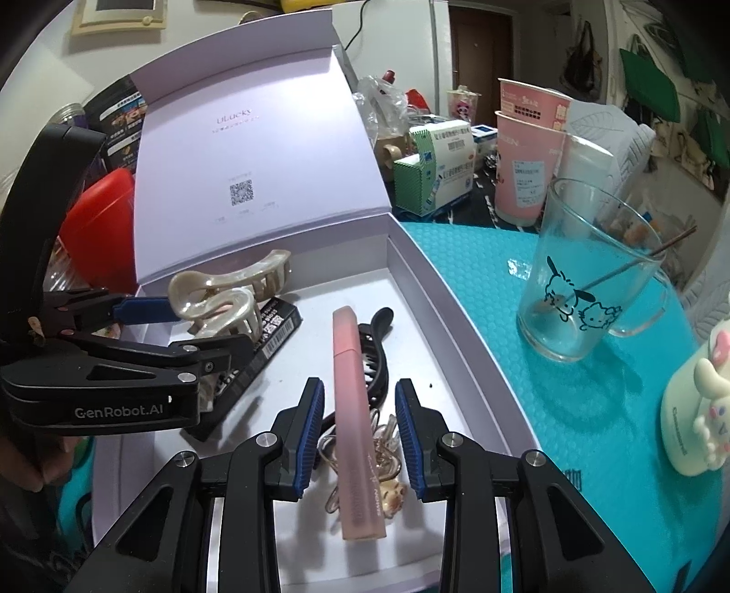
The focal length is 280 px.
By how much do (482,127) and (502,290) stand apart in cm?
39.8

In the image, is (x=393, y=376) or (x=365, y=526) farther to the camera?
(x=393, y=376)

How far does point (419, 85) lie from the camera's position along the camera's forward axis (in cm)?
64.2

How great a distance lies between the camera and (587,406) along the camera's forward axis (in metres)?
0.139

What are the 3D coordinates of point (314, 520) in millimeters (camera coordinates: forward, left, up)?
(119, 24, -112)

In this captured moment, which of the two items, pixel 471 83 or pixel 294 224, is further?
pixel 471 83

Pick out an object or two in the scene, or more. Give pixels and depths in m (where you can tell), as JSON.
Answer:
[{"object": "cartoon-print drinking glass", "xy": [589, 283]}, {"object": "box", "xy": [438, 292], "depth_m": 0.158}, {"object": "gold wire hair clip", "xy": [388, 461]}, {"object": "pink tube", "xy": [354, 411], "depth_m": 0.103}, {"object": "teal bumpy desk", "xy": [502, 292], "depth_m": 0.215}, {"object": "black plastic clip", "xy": [377, 351], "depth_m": 0.165}]

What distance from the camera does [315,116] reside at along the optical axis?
200 mm

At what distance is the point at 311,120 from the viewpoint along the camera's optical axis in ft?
0.655

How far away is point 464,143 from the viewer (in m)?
0.278

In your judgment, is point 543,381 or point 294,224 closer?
point 543,381

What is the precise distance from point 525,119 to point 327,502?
0.357 meters

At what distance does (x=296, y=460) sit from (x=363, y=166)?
8.19 inches

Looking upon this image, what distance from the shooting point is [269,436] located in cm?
7.1

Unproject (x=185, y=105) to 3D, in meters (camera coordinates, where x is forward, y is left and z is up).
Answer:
(0.189, 0.180, 0.213)

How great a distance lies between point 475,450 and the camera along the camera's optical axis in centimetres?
6.9

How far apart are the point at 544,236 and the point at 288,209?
178 mm

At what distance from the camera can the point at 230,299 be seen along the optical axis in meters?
0.158
